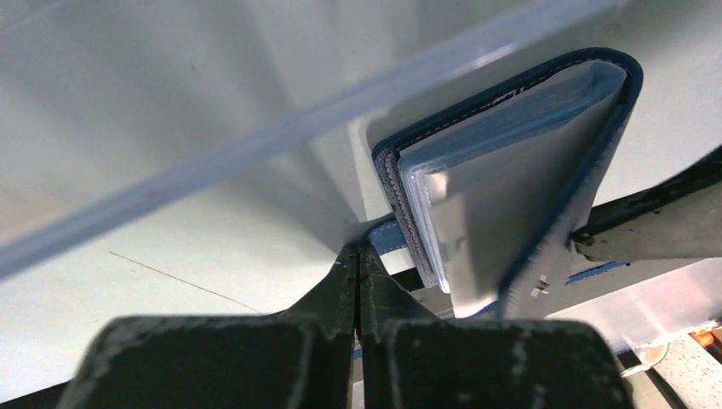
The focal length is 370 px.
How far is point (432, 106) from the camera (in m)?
0.105
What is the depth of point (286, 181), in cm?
11.1
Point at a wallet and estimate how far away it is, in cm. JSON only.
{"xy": [492, 169], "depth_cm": 10.1}
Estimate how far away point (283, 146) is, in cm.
10.1
